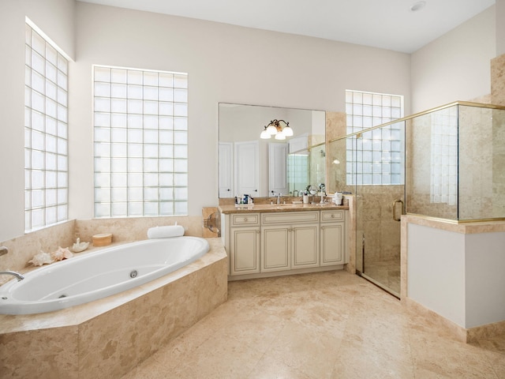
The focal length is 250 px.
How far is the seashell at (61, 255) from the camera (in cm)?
219.9
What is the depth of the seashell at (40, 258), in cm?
203.9
